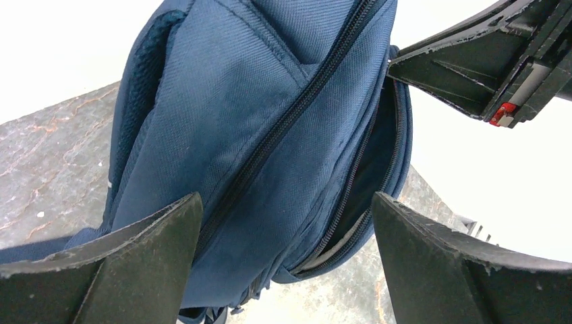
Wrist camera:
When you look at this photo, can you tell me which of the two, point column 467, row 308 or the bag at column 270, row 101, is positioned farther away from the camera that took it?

bag at column 270, row 101

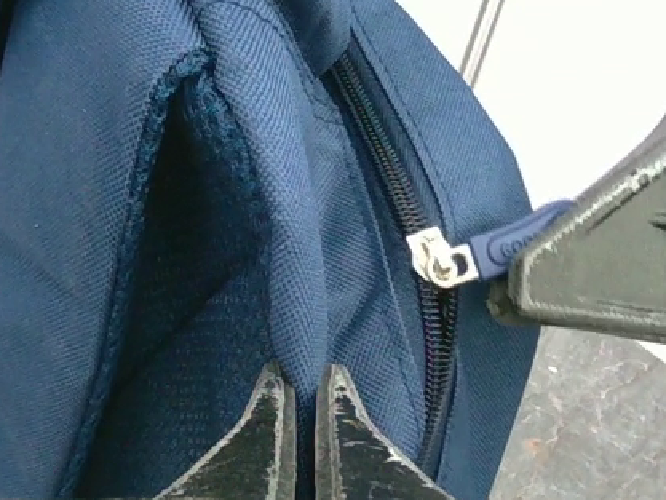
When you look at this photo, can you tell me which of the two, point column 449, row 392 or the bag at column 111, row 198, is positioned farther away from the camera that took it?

point column 449, row 392

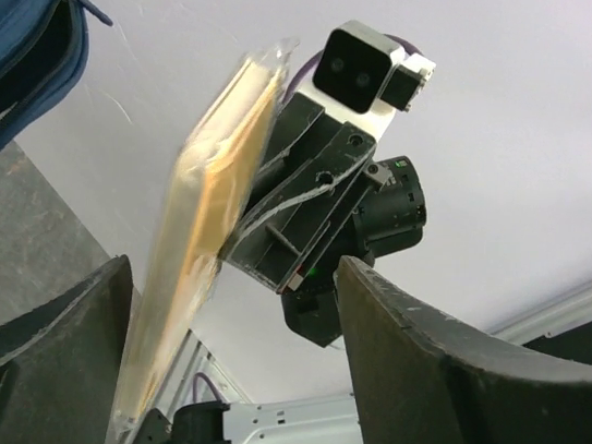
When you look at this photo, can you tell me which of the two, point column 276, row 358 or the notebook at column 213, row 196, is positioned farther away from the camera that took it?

point column 276, row 358

